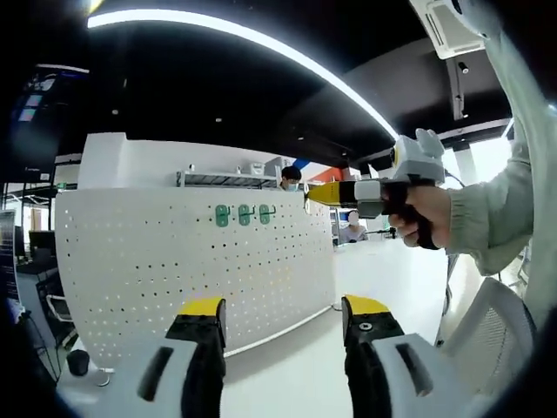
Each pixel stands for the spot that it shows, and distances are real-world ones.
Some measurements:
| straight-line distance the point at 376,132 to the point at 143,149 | 4.637 m |
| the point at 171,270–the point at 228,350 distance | 0.220 m |
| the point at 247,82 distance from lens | 1.952 m |
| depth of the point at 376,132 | 3.549 m |
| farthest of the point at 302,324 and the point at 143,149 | the point at 143,149 |
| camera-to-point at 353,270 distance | 0.922 m |
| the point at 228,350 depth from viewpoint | 0.314 m |
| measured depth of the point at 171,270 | 0.279 m |
